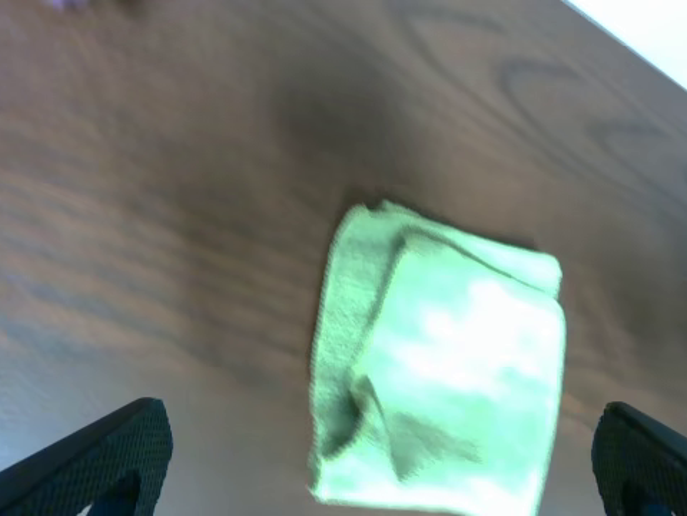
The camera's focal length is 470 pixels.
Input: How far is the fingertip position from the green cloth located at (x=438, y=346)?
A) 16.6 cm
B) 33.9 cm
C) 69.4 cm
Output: A)
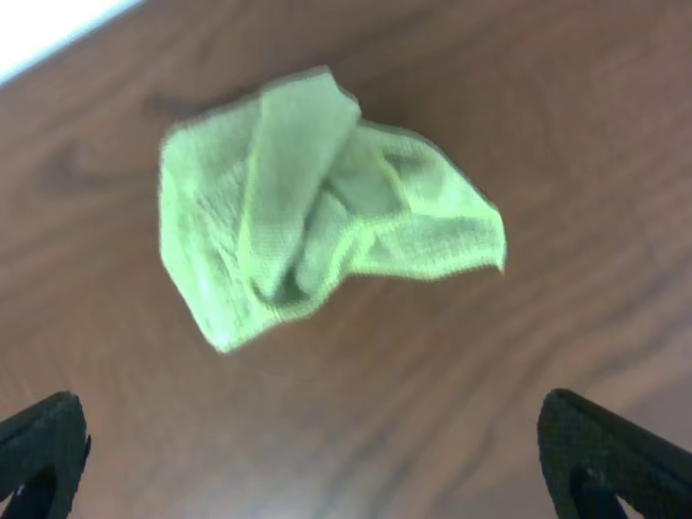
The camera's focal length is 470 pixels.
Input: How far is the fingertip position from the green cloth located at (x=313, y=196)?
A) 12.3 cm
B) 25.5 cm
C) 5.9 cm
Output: A)
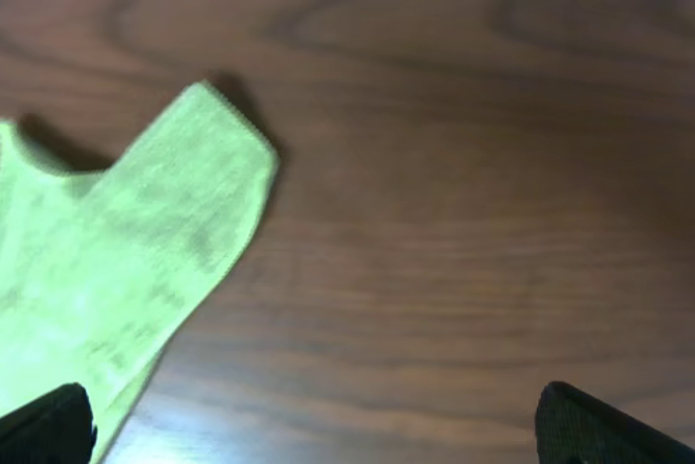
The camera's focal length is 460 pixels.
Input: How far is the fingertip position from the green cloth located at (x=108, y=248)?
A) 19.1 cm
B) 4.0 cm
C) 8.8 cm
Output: A)
